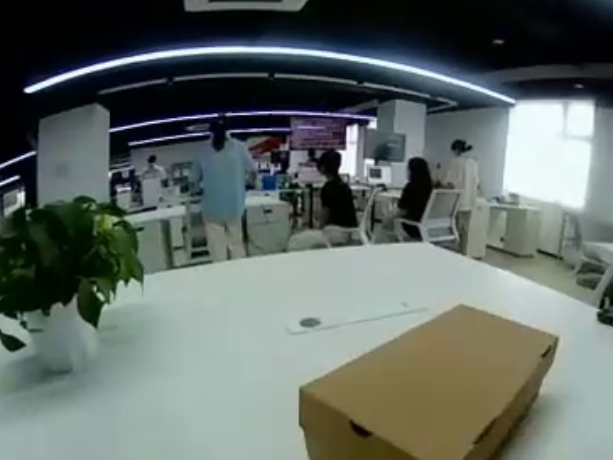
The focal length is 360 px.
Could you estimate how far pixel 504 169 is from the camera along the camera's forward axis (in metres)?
4.824

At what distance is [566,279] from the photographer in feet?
10.091

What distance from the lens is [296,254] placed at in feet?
3.903

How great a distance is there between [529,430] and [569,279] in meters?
3.843

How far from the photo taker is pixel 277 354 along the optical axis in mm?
539

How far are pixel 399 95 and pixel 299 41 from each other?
8.758 feet

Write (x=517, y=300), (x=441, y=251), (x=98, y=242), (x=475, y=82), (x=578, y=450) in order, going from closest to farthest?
(x=578, y=450) → (x=98, y=242) → (x=517, y=300) → (x=441, y=251) → (x=475, y=82)

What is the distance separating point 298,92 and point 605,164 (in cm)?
495.0

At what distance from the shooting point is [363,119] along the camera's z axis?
667.7cm

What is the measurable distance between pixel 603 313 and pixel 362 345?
1.952 feet

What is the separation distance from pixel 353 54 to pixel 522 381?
451.7cm

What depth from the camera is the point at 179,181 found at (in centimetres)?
567.5

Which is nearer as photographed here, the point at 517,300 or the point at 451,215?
the point at 517,300

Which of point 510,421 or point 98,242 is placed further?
point 98,242

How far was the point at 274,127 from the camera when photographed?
6739 millimetres

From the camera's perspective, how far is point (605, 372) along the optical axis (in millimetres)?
391

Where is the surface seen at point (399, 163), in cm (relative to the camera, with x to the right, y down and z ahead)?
(103.3, -80.7, 403.0)

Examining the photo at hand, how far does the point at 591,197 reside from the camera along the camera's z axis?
3522mm

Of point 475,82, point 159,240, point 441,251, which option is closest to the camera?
point 441,251

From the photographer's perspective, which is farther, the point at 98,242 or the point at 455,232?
the point at 455,232

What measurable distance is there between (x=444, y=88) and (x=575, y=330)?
5522mm

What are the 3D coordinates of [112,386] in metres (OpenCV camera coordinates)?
(-0.320, 0.209, 0.462)

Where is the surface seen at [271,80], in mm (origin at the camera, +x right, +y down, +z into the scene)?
(-679, -2420, 5374)
